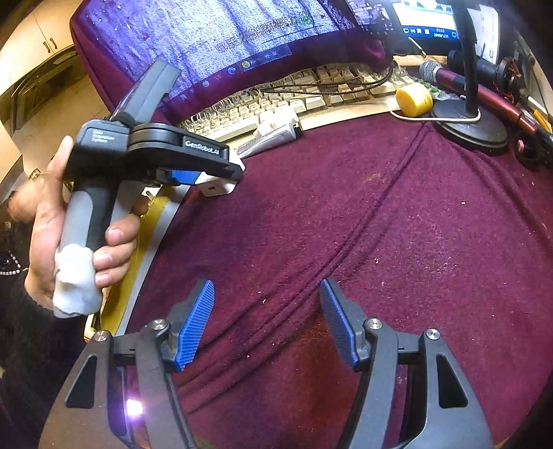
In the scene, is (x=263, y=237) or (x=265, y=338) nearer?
(x=265, y=338)

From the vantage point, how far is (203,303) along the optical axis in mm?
104

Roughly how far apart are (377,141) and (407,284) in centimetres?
15.1

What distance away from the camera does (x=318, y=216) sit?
164 millimetres

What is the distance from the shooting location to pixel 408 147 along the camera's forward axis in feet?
0.536

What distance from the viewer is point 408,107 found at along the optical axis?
183mm

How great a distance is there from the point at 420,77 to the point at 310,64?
0.201m

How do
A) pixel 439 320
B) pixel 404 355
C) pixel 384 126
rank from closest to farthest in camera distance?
pixel 404 355 < pixel 439 320 < pixel 384 126

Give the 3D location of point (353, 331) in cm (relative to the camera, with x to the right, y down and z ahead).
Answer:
(3.4, 4.0, 7.1)

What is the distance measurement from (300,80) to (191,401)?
42.5 cm

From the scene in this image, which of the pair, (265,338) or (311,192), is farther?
(311,192)

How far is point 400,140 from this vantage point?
6.82 inches

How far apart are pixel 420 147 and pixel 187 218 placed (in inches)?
10.53

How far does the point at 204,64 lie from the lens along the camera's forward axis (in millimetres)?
286

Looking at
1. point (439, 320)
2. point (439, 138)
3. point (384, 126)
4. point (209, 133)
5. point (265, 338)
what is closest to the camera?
point (439, 320)

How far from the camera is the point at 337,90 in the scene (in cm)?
24.8

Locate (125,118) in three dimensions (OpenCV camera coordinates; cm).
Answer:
(-9.3, -7.2, 10.6)

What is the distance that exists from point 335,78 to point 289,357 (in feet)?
1.179

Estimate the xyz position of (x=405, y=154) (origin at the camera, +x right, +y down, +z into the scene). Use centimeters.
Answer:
(13.0, -6.8, 16.0)

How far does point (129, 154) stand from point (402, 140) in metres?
0.237

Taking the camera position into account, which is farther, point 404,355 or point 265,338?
point 265,338

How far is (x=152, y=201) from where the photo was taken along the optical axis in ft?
0.744

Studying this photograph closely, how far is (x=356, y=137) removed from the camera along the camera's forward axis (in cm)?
20.6
